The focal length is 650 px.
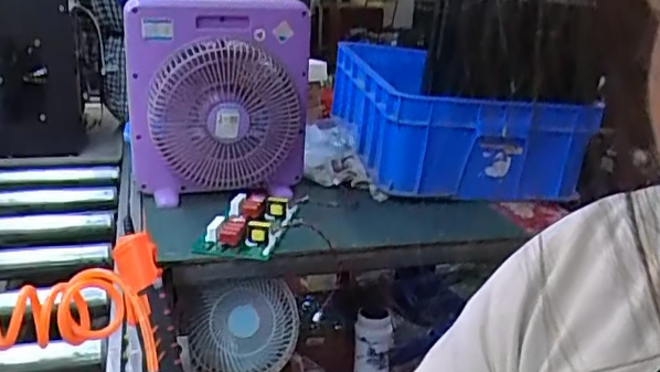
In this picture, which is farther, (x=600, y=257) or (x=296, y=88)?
(x=296, y=88)

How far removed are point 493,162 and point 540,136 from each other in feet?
0.32

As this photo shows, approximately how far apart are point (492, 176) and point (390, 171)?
19.1 centimetres

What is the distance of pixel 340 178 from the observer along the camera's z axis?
4.147 ft

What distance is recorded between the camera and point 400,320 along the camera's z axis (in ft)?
4.44

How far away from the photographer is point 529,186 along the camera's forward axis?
1.22 meters

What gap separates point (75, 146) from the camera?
145.5 centimetres

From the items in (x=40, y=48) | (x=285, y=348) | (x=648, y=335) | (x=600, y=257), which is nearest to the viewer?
(x=648, y=335)

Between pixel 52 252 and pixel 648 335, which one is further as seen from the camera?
pixel 52 252

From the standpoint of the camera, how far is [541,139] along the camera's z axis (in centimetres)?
119.9

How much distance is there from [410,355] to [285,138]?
0.55 meters

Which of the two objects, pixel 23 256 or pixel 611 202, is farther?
pixel 23 256

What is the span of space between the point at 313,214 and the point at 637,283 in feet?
2.67

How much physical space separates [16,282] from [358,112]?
2.456 feet

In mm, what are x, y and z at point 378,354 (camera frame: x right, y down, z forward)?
(93, 328, 1263)

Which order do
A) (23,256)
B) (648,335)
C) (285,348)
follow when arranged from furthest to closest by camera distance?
(285,348)
(23,256)
(648,335)

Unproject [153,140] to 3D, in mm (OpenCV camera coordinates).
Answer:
(-285, -73, 1052)

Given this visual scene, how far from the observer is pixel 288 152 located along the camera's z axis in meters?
1.17

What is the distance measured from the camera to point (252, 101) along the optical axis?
1111 millimetres

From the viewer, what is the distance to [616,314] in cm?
23.9

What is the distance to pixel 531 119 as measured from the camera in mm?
1184

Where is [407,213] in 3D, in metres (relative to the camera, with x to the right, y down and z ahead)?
(0.136, 0.048, 1.135)

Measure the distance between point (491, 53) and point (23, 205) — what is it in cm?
88.5
